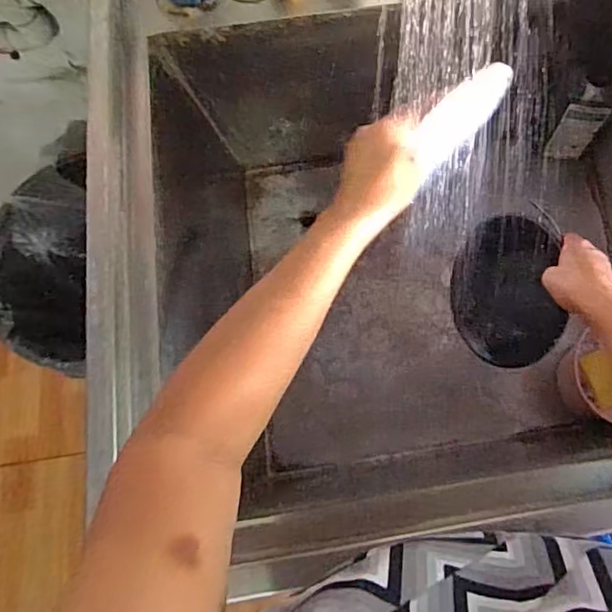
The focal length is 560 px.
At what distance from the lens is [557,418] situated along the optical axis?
88.4 cm

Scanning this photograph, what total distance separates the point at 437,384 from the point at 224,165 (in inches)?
20.22

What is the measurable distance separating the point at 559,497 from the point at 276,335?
300mm

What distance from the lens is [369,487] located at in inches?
34.78

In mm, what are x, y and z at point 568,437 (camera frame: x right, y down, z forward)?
(431, 214, 878)

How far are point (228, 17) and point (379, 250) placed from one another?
43.9cm

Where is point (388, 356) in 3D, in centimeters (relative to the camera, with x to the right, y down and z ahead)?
(14.9, 8.2, 95.5)

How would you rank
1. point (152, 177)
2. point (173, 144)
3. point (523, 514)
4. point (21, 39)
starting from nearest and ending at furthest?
point (523, 514), point (152, 177), point (173, 144), point (21, 39)

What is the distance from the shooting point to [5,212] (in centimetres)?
105.8

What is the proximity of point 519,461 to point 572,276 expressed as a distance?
48.7 centimetres

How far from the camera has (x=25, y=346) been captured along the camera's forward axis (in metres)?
1.017

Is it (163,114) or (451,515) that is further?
(163,114)

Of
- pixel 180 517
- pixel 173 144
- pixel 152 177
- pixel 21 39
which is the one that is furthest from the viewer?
pixel 21 39

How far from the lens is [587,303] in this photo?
1.604 ft

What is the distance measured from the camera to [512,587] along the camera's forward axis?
12.54 inches

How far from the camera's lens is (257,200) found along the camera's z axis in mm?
1025

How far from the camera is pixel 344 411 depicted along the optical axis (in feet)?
3.162

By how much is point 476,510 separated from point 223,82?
2.034 ft

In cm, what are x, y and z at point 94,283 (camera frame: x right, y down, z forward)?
(-18.6, -2.5, 56.4)

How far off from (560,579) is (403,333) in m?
0.645

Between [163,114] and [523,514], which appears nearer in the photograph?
[523,514]

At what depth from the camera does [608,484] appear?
0.478 m

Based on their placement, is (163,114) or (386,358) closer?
(163,114)
